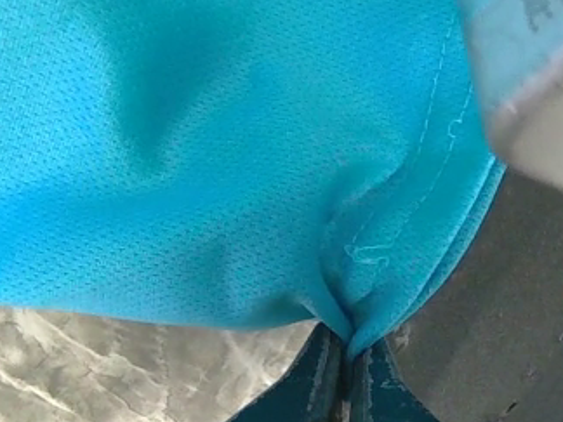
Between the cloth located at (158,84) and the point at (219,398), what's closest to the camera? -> The cloth located at (158,84)
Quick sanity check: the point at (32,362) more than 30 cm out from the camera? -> No
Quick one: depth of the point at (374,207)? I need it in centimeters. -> 15.1 cm
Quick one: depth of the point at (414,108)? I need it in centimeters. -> 15.3 cm
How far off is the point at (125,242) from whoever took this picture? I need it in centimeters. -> 14.3 cm
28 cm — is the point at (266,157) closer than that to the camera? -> Yes
